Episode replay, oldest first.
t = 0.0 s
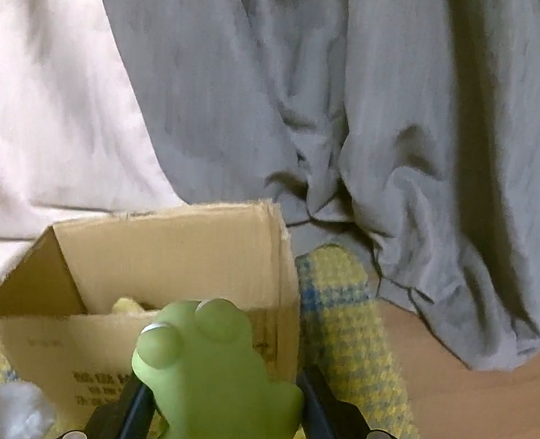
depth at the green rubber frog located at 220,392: 8.6 cm
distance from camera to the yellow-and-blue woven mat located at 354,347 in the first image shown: 34.5 cm
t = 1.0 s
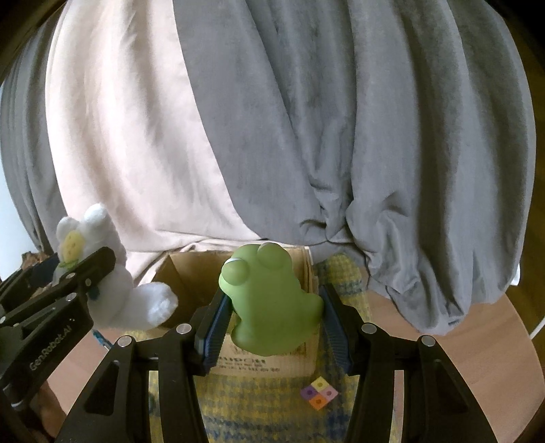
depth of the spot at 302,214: 37.5 cm
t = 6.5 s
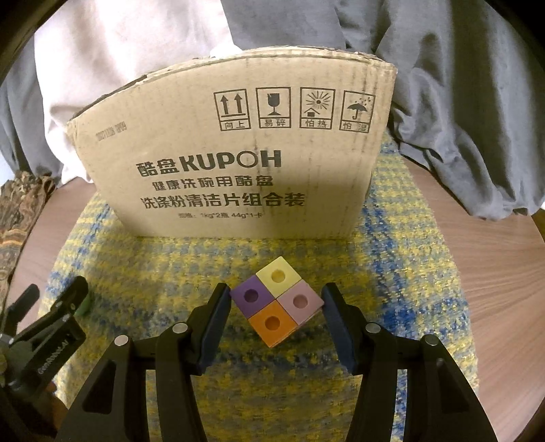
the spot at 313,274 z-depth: 16.7 cm
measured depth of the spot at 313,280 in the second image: 25.0 cm
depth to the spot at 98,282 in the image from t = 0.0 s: 34.0 cm
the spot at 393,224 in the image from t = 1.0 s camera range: 36.3 cm
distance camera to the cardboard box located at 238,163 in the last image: 12.2 cm
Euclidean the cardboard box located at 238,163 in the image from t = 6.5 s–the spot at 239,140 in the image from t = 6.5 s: 1.7 cm
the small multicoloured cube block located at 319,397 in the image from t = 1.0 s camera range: 22.1 cm
